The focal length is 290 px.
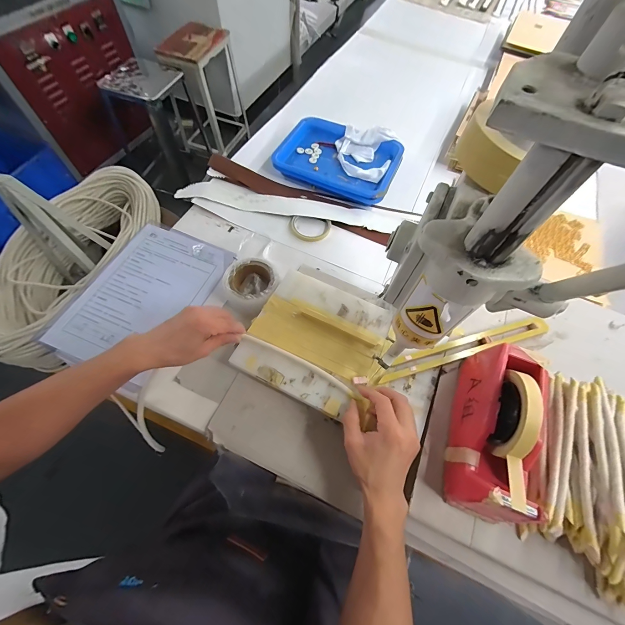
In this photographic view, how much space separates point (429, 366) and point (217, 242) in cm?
48.4

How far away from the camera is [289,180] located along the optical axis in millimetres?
705

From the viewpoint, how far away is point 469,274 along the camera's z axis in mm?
205

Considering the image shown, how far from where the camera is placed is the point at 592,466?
339mm

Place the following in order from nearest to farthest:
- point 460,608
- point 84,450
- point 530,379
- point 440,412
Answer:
point 530,379 < point 440,412 < point 84,450 < point 460,608

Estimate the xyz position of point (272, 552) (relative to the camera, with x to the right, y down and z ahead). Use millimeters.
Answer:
(-64, 388, 469)

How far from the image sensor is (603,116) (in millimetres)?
127

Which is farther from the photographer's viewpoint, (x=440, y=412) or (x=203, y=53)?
(x=203, y=53)

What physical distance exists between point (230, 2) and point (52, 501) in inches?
77.01

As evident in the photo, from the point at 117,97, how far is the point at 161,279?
1.189 metres

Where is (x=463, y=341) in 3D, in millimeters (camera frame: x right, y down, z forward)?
(247, 48, 475)

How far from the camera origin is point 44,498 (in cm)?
61.9

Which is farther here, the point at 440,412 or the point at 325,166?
the point at 325,166

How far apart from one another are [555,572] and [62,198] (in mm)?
1269

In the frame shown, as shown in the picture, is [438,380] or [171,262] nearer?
[438,380]

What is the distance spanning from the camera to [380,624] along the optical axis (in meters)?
0.309

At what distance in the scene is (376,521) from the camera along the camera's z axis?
1.098 ft

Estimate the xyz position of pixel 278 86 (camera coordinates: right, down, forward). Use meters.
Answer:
(-0.226, -1.487, 1.906)

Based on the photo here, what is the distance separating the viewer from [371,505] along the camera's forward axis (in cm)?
33.9

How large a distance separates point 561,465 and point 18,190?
3.579 feet

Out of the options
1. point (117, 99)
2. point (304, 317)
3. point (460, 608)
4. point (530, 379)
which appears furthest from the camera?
point (117, 99)

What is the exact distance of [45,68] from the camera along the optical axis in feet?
3.634

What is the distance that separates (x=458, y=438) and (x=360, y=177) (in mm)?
579
